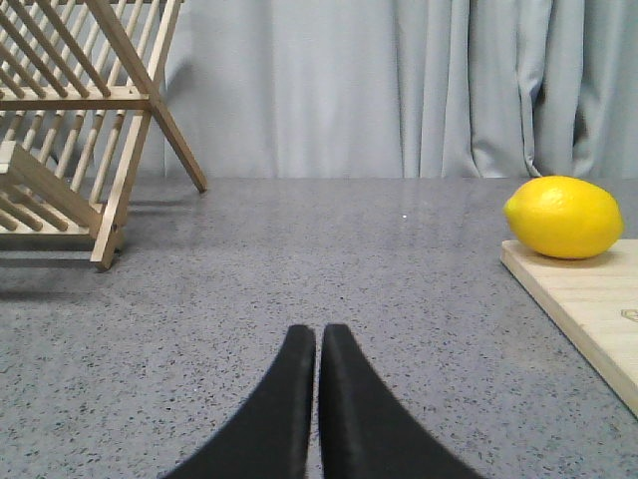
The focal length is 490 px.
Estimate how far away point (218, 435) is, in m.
0.07
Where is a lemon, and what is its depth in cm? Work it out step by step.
Pixel: (563, 217)
Edges: (563, 177), (563, 257)
Size in the image = 257 - 177 = 80 px
True size: about 6.2 cm
Depth = focal length * true size / size in the image = 490 * 6.2 / 80 = 38.0 cm
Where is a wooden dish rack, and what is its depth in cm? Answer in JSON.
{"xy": [83, 62], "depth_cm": 45.5}
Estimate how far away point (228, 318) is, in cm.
35.1
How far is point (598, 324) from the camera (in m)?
0.30
